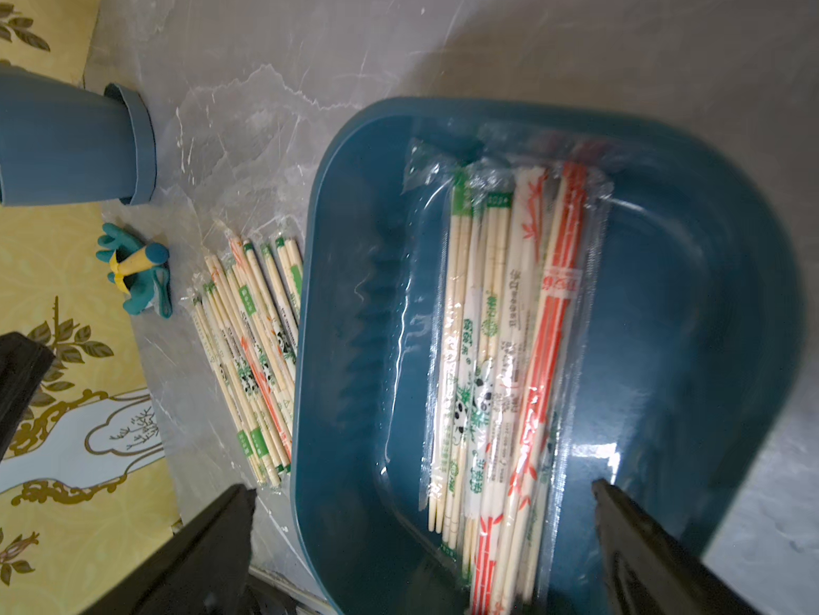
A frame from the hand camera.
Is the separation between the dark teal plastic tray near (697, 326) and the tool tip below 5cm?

No.

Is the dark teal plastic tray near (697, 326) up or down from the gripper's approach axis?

Up.

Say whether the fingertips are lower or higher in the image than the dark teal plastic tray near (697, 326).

Lower.

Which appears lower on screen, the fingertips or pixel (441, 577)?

Pixel (441, 577).

